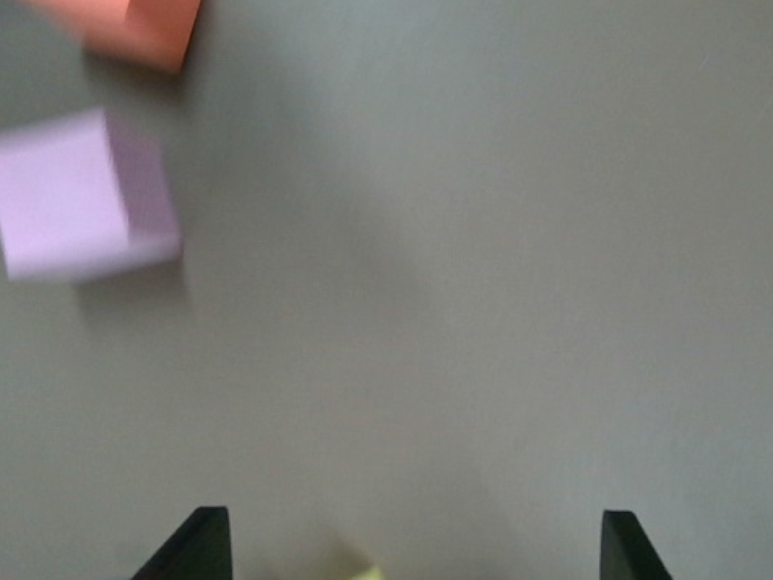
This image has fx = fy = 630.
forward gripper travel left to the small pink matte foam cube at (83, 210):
14.2 cm
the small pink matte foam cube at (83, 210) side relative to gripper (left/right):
left
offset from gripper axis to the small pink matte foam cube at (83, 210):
16.7 cm to the left / 9.6 cm up
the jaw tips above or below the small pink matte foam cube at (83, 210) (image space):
below
